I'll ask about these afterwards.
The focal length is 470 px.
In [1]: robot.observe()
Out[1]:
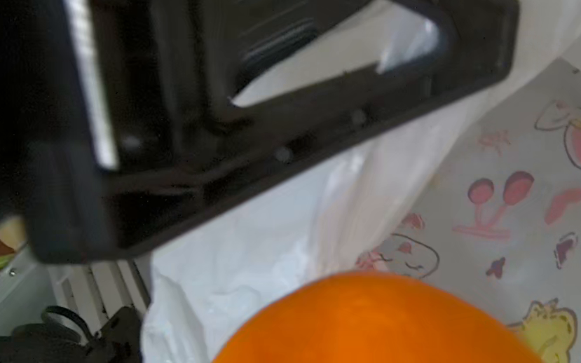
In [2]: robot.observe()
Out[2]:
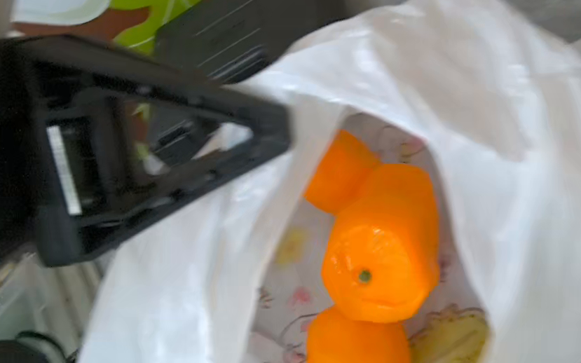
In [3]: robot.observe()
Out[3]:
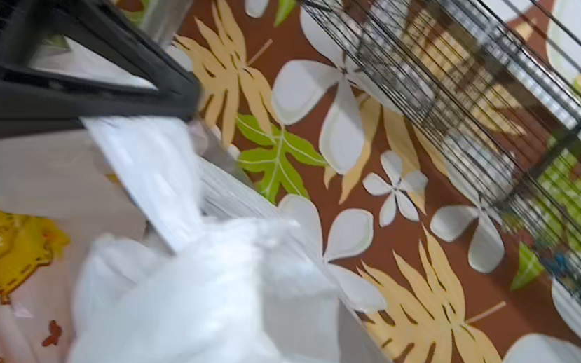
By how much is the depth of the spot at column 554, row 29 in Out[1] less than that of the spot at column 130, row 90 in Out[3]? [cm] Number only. 9.8
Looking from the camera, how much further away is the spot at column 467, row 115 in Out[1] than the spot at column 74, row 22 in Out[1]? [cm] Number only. 2.2
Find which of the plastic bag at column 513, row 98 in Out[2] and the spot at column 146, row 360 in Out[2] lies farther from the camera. spot at column 146, row 360 in Out[2]
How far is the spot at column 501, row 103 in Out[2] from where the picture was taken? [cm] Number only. 16.5
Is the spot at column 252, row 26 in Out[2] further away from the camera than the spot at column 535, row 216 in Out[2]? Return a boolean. true
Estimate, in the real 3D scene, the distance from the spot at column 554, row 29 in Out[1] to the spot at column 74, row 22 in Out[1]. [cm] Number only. 8.4
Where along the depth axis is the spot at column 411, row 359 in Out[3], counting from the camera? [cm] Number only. 65.3
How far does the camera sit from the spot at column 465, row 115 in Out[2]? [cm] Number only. 16.0
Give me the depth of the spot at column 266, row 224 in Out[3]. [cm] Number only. 14.4
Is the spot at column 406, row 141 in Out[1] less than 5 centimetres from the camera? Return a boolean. false
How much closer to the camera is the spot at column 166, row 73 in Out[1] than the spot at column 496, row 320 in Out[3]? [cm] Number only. 49.4
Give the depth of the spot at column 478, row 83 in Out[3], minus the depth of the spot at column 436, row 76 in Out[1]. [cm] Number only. 47.5
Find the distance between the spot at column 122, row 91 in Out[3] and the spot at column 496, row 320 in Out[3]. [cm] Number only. 54.9
